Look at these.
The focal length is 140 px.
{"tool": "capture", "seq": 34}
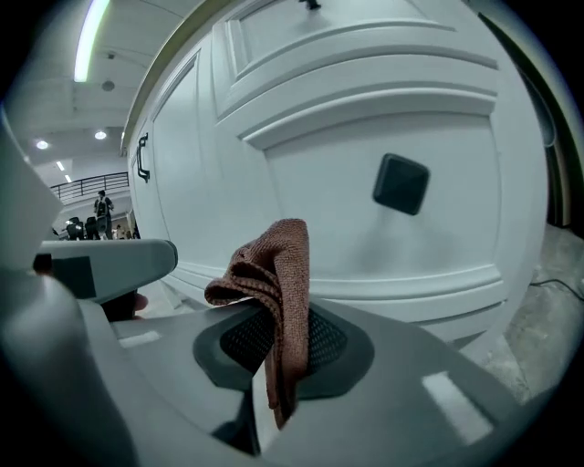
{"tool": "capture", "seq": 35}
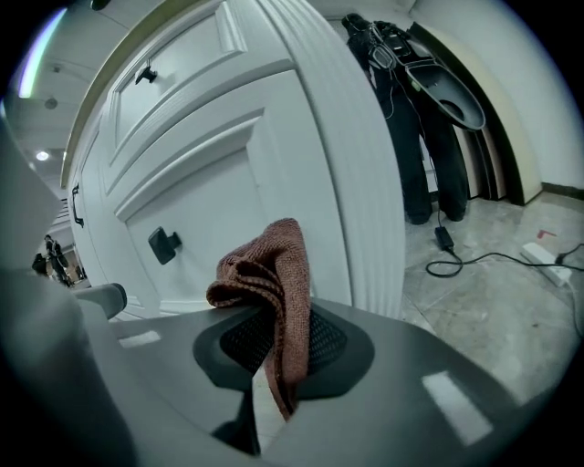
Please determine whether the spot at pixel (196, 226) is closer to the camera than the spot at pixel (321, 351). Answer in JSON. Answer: {"answer": false}
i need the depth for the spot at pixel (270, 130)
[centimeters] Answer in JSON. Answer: {"answer_cm": 8.0}
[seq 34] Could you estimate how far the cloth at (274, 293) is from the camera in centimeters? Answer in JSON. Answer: {"answer_cm": 7.5}
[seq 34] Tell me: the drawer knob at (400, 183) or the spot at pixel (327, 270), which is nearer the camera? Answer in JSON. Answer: {"answer": "drawer knob at (400, 183)"}
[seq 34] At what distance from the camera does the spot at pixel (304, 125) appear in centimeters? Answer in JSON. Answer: {"answer_cm": 8.6}
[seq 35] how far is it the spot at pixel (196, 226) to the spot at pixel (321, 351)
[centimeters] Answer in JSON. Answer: {"answer_cm": 13.1}
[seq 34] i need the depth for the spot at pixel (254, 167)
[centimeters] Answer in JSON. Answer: {"answer_cm": 11.1}
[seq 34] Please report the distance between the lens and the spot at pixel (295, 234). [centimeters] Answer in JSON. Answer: {"answer_cm": 8.9}
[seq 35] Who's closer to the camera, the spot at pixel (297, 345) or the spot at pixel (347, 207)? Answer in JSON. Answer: {"answer": "spot at pixel (297, 345)"}
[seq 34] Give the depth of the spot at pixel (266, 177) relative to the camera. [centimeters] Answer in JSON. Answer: {"answer_cm": 11.1}
